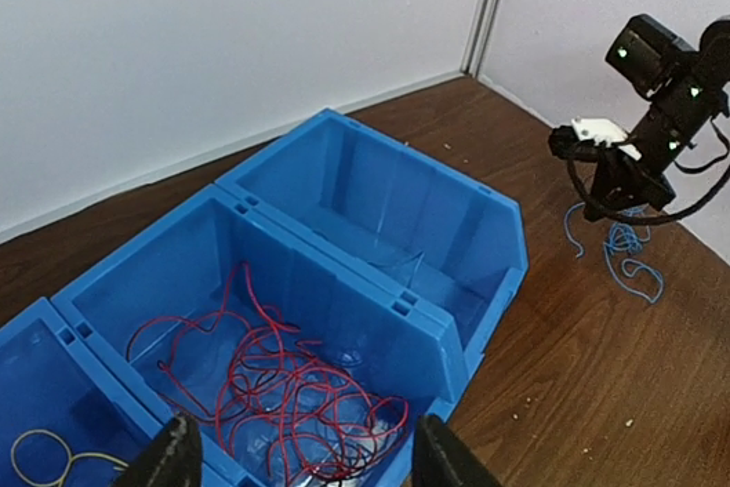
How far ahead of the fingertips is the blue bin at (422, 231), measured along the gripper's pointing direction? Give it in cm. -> 32.1 cm
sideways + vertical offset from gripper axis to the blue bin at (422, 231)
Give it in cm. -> 11.1 cm to the right and 12.1 cm down
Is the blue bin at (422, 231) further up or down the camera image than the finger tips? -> up
